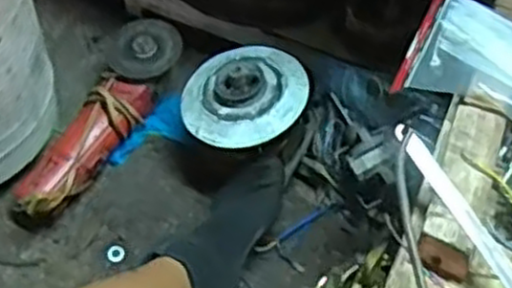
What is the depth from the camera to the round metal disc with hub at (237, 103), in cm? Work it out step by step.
Edge pixels: (180, 96), (309, 96)
Actual span across the view ≈ 15.7 cm
Apparent span = 309 - 180 = 129 px
Focal length ≈ 740 px
Distance from the camera = focal length × actual span / apparent span = 740 × 15.7 / 129 = 90.1 cm
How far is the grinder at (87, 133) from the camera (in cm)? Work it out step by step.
Edge pixels: (166, 21), (31, 222)
Actual span across the view ≈ 30.9 cm
Apparent span = √((166 - 31)² + (222 - 21)²) = 242 px
Distance from the camera = focal length × actual span / apparent span = 740 × 30.9 / 242 = 94.5 cm
